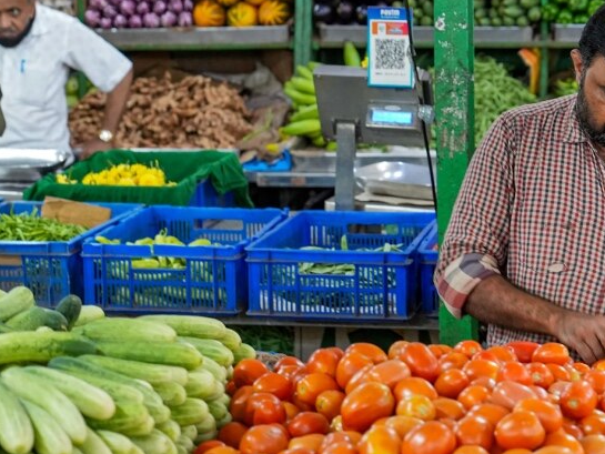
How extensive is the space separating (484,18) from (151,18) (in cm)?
197

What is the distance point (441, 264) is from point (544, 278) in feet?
0.87

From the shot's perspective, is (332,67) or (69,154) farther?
(69,154)

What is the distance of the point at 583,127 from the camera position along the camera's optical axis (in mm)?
3087

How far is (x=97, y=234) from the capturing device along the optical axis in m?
4.44

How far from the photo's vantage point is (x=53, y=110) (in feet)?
21.1

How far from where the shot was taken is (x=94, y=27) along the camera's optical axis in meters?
7.84

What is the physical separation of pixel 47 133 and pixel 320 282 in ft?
8.69

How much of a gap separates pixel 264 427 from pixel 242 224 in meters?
2.62

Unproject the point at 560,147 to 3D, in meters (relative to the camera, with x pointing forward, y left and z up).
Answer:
(3.17, -0.61, 0.19)

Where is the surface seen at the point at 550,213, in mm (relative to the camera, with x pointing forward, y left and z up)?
(3160, -589, 32)

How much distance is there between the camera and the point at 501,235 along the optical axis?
10.7 ft

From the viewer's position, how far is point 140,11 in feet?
25.7

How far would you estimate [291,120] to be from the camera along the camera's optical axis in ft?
23.0

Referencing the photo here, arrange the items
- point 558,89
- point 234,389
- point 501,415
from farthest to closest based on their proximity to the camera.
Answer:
point 558,89
point 234,389
point 501,415

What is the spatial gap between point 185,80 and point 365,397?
5589 mm

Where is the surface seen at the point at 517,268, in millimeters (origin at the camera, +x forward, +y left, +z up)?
(3224, -523, -100)

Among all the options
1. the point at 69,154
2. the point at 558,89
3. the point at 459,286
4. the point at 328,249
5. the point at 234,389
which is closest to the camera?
the point at 234,389

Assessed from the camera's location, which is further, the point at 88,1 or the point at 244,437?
the point at 88,1

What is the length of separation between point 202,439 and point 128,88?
449 centimetres

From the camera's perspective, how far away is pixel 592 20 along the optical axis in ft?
9.53

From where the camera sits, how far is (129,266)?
4.28 m

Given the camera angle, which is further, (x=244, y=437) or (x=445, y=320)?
(x=445, y=320)
